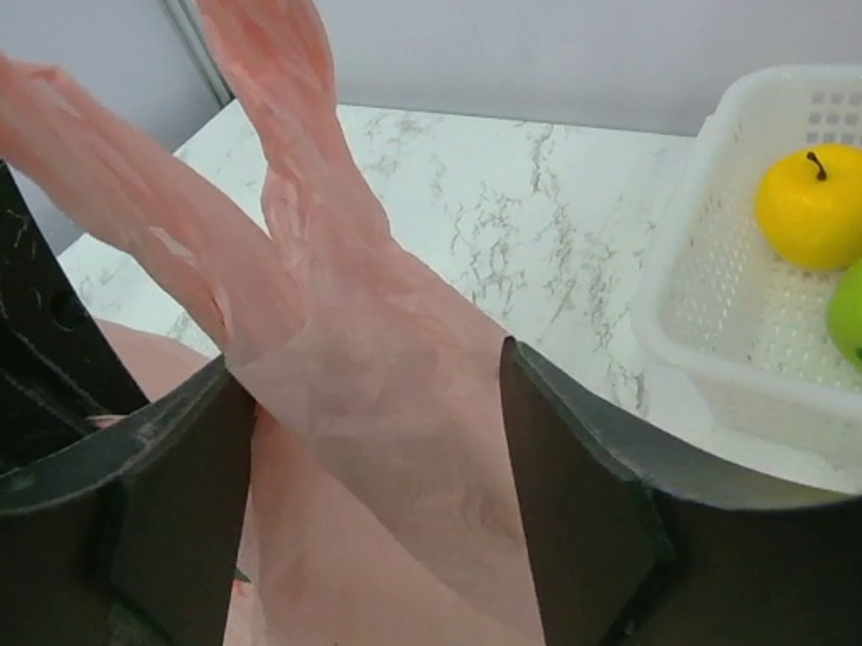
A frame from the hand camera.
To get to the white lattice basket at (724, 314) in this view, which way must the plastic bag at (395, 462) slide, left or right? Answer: right
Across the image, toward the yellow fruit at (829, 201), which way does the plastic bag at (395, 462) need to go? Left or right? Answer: right
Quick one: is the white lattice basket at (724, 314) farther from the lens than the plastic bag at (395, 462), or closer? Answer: farther
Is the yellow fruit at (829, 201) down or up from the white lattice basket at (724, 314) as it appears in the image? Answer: up
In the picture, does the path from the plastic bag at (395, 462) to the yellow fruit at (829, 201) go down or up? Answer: up
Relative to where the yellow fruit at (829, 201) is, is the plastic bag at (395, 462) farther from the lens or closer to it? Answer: closer
